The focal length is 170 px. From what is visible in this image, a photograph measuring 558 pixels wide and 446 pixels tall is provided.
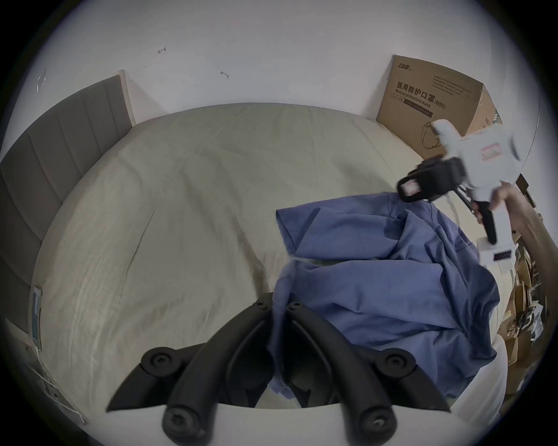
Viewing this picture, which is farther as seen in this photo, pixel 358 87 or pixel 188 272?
pixel 358 87

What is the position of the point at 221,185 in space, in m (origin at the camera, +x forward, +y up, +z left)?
(0.259, 0.063, 0.096)

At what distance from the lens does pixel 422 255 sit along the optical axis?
170 mm

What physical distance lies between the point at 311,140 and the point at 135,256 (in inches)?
17.98

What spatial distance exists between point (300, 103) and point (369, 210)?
828 mm

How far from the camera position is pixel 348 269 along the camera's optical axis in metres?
0.144

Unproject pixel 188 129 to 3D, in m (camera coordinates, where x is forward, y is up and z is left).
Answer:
(0.436, 0.313, 0.302)

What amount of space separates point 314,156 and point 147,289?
15.02 inches

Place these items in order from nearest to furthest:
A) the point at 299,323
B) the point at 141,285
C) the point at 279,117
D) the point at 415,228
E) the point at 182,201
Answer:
the point at 299,323 < the point at 141,285 < the point at 415,228 < the point at 182,201 < the point at 279,117

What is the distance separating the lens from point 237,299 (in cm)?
15.5

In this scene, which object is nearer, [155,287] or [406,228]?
[155,287]

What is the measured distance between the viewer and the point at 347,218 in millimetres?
204

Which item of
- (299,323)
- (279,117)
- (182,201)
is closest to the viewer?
(299,323)

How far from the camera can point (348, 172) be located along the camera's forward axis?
12.59 inches

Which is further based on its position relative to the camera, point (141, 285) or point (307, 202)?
point (307, 202)

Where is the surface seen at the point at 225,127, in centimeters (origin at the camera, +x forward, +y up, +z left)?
(43.8, 29.9, 16.5)

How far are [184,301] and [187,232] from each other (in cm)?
9.2

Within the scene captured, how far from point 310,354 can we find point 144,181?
38.7 centimetres

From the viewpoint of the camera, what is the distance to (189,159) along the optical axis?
0.309m

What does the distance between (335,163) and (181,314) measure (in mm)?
377

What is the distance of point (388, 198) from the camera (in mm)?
258

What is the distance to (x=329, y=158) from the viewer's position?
1.138 feet

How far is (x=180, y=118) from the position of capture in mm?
534
